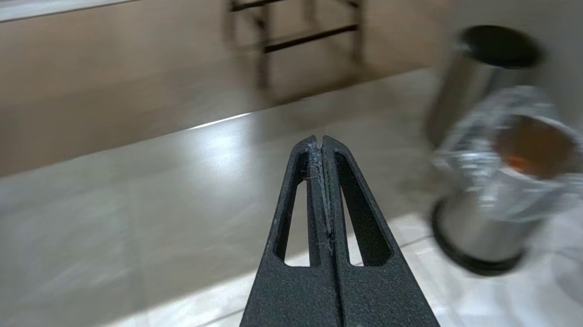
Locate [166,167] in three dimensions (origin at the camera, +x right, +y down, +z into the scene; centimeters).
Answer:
(-37.4, 1.1, 113.8)

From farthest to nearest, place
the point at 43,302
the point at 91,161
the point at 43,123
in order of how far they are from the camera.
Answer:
1. the point at 43,123
2. the point at 91,161
3. the point at 43,302

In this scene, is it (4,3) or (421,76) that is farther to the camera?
(4,3)

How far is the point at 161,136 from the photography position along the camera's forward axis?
1.23 meters

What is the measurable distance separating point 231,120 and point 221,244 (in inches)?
18.96

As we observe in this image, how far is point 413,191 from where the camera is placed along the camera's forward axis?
1.07 metres

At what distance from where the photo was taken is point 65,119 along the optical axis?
1289mm

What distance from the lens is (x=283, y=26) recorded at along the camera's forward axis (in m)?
1.80

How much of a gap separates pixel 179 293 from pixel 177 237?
6.09 inches

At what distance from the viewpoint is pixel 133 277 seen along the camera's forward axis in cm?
88.4

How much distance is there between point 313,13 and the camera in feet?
6.15

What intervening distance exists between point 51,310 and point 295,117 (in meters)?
0.87

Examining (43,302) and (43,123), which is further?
(43,123)

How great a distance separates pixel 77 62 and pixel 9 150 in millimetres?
512

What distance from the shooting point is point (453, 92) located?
1.03 meters

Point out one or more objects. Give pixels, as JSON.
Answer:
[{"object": "trash bin", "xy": [515, 187]}]

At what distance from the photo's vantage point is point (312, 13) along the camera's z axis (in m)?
1.87

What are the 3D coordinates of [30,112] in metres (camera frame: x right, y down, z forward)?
(-0.912, -0.178, 1.319)
